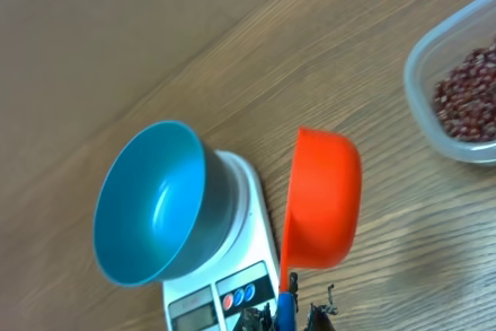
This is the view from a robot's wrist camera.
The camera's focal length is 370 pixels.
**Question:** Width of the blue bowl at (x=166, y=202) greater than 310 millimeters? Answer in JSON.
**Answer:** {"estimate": false}

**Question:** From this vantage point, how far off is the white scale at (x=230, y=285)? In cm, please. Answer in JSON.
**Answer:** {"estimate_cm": 37.4}

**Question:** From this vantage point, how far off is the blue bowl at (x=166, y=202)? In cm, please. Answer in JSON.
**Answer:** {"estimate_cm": 43.7}

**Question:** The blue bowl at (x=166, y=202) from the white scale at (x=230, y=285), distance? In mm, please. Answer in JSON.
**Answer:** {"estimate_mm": 136}

